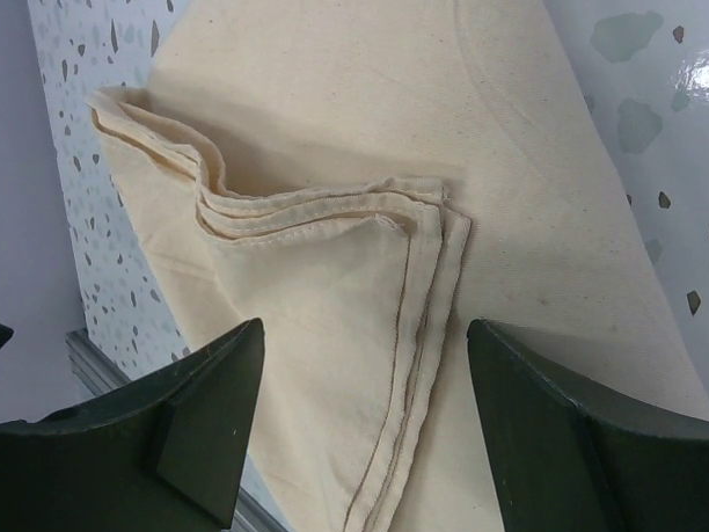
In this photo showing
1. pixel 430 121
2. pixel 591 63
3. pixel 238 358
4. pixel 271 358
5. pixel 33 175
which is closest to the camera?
pixel 238 358

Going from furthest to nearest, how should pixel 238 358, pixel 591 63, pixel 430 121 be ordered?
pixel 591 63 > pixel 430 121 > pixel 238 358

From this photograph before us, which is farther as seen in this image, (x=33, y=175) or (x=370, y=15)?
(x=33, y=175)

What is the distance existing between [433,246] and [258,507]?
0.403m

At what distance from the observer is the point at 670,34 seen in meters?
0.149

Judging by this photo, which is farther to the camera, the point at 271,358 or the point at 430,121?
the point at 271,358

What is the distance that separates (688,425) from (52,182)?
30.98 inches

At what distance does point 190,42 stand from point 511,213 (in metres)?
0.160

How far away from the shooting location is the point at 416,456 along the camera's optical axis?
0.581 ft

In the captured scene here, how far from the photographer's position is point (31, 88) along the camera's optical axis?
0.618 metres

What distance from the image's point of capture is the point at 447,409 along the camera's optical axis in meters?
0.167

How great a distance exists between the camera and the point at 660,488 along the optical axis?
0.053 m

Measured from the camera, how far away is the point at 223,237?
17.6 centimetres

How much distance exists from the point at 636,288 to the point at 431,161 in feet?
0.232

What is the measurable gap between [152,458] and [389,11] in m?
0.139

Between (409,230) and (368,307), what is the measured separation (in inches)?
1.43

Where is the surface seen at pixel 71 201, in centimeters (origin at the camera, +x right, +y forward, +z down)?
(-36.2, 59.1, -8.3)

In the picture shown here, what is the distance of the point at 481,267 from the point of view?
0.144m

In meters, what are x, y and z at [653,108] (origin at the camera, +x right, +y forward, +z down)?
(0.105, 0.156, -0.055)

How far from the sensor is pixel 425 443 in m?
0.175

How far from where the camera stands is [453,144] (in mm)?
141

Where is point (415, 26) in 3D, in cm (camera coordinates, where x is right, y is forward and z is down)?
(1.9, 14.0, -7.4)

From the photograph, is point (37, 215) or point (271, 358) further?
point (37, 215)
